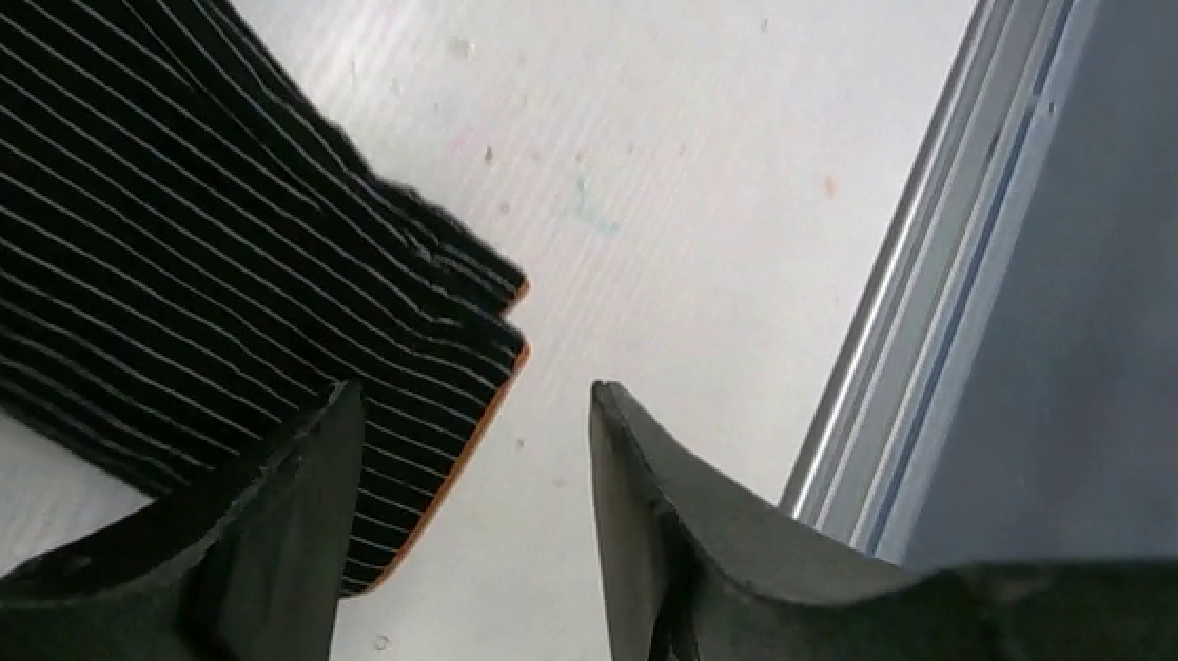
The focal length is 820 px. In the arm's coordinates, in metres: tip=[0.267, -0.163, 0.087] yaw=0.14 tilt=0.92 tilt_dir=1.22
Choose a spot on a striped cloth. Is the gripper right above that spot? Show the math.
Striped cloth: at (104, 217)
Where the gripper would land: (350, 345)
Error right in the picture ≈ -0.054 m
Error up in the picture ≈ 0.032 m
Picture right, in the arm's axes = (cos(yaw), sin(yaw)) = (cos(0.14), sin(0.14)) = (0.990, 0.140)
Picture up, in the arm's axes = (-sin(yaw), cos(yaw)) = (-0.140, 0.990)
Move = error right · picture right + error up · picture up = -0.054 · (0.990, 0.140) + 0.032 · (-0.140, 0.990) = (-0.058, 0.024) m
Goal = tip + move = (0.267, -0.163) + (-0.058, 0.024) = (0.209, -0.139) m
Distance to move = √((-0.058)² + 0.024²) = 0.063 m
Lined up (within 0.02 m)? 0.063 ≥ 0.02, so no
